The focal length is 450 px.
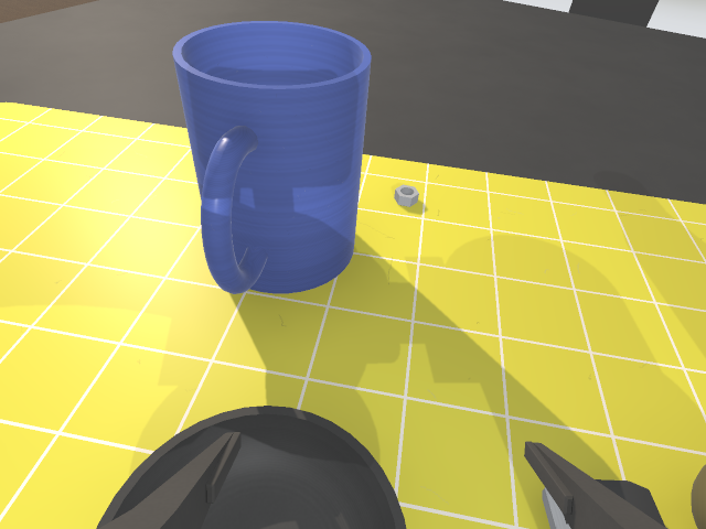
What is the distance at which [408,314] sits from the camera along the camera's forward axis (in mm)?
214

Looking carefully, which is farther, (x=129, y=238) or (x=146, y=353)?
(x=129, y=238)

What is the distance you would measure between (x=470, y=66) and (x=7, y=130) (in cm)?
40.6

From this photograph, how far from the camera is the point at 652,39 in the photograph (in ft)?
1.93

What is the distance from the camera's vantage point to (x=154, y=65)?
41.5 centimetres

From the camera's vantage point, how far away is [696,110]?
422mm

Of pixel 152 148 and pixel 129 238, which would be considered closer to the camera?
pixel 129 238

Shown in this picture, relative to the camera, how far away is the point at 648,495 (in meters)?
0.15

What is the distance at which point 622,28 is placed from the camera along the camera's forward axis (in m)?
0.62

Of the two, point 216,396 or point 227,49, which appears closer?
point 216,396

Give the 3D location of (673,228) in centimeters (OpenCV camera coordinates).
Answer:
(19.7, -2.2, 27.9)

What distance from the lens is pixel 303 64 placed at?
0.21 m

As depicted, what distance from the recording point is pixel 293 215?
0.616ft

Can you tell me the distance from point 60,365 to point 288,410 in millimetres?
101

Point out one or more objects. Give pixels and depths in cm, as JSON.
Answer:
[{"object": "nut", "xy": [406, 195], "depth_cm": 27.4}, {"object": "mug", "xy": [285, 143], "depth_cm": 16.5}]

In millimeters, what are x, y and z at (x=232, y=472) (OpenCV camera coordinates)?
(-40, 68, 149)

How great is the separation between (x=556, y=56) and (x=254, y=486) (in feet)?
1.77

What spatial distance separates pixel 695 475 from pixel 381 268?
5.93 inches
